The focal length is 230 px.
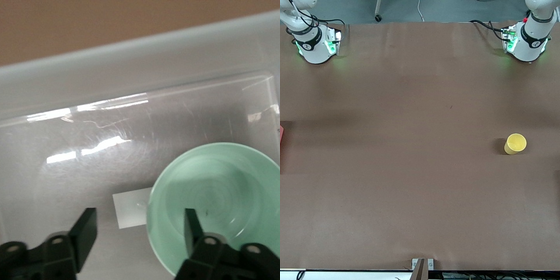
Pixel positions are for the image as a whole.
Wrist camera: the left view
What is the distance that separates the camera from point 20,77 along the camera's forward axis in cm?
14.0

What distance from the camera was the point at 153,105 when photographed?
222mm

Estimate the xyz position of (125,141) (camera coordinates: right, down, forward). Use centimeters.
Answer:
(-1.4, 0.2, 22.6)

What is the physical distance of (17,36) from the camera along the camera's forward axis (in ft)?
0.765

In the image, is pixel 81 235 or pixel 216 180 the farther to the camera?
pixel 216 180

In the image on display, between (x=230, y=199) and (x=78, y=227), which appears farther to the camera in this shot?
(x=230, y=199)

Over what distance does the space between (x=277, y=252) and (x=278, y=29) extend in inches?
6.58

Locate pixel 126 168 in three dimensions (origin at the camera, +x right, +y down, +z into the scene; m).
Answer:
(-0.013, 0.028, 0.226)

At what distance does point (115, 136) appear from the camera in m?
0.226

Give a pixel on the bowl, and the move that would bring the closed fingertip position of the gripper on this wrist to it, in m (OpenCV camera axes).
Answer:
[227, 193], offset (0.087, -0.011, 0.053)

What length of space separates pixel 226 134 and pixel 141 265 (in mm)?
157

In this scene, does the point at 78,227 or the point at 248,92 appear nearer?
the point at 78,227

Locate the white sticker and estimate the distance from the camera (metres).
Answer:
[131,208], 0.227 metres

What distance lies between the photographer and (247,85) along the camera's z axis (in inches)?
8.44

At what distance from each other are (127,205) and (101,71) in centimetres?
13.5

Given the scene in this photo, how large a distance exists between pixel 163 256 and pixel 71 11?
24.6 centimetres

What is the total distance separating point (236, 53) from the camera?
16.0 centimetres

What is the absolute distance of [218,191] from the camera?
21.8 cm

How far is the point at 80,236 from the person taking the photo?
13.0 cm
